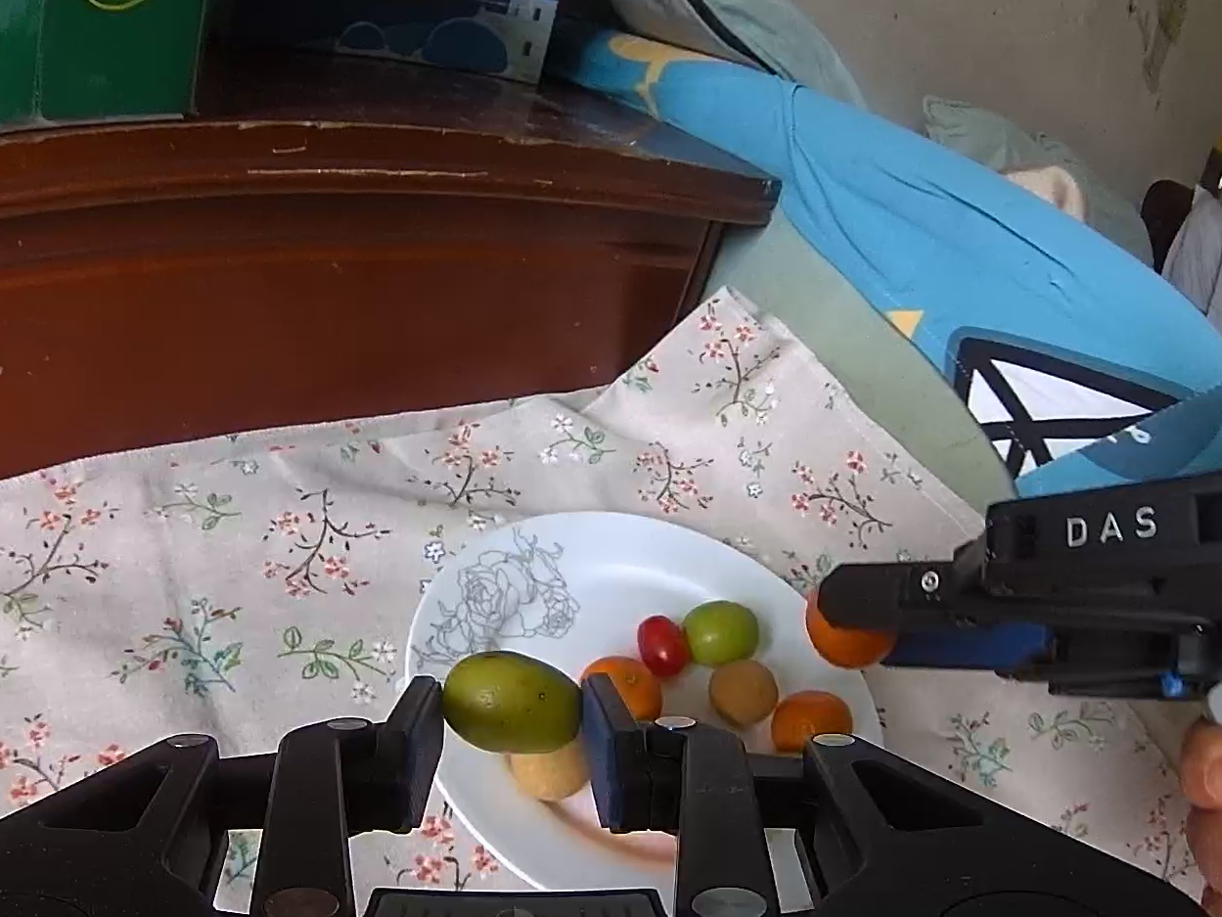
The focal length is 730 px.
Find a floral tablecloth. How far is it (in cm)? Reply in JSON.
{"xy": [124, 545], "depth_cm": 28.0}
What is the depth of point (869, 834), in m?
0.07
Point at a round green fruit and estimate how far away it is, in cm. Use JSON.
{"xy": [721, 632], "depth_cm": 29.4}
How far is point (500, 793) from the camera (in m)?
0.24
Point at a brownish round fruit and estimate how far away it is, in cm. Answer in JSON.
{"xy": [743, 691], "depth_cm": 27.7}
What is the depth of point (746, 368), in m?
0.38
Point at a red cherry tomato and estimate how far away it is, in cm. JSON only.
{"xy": [662, 643], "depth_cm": 29.5}
